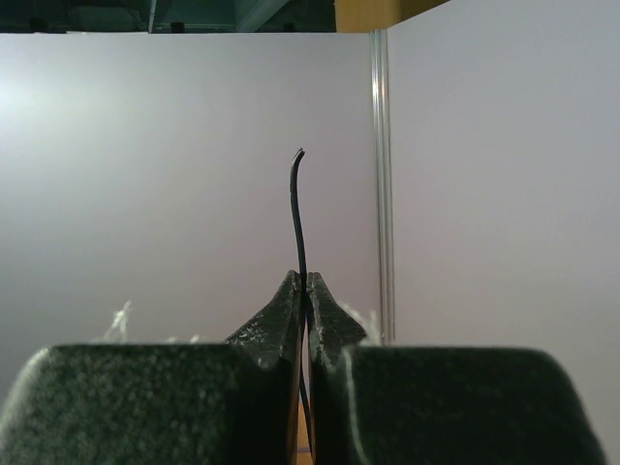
camera-to-spot at pixel x=320, y=165 distance: 970 mm
which farther the spot at pixel x=565, y=298 or the spot at pixel x=108, y=63: the spot at pixel x=108, y=63
the spot at pixel x=397, y=217 camera distance: 1016 mm
measured depth of the spot at pixel x=442, y=125: 815 mm
the spot at pixel x=155, y=166-the spot at pixel x=515, y=275 closer to camera: the spot at pixel x=515, y=275
